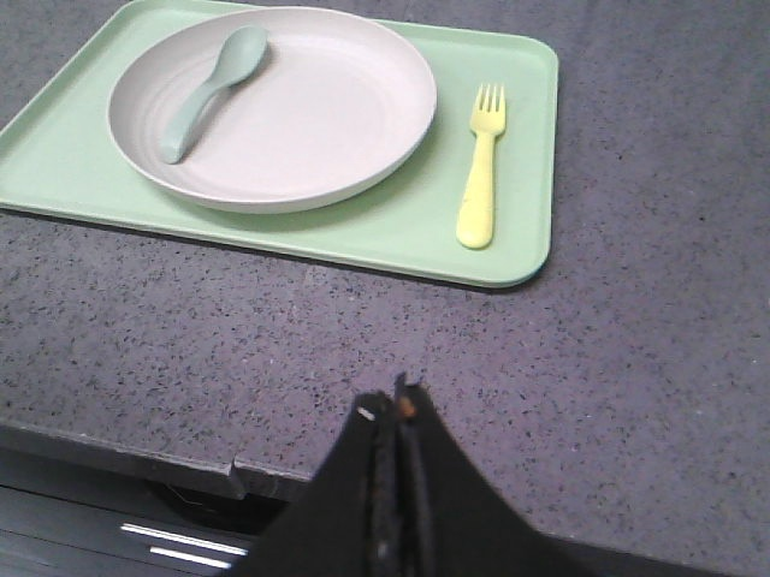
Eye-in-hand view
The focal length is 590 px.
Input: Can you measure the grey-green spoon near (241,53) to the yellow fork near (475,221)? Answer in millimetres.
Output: 238 millimeters
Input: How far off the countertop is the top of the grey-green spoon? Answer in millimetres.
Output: 24 millimeters
